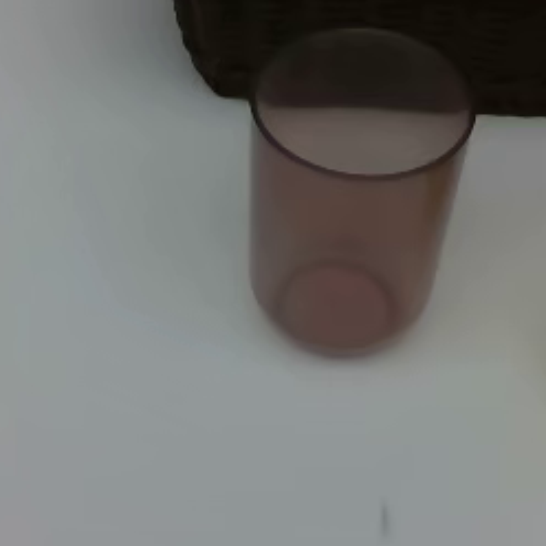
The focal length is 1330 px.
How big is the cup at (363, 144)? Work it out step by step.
True size ≈ 10.8 cm
Edges: (363, 29), (363, 353)
Size in pixels = 353 - 29 = 324 px
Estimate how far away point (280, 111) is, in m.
0.397
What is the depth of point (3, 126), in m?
0.527
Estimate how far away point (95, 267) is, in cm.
48.1
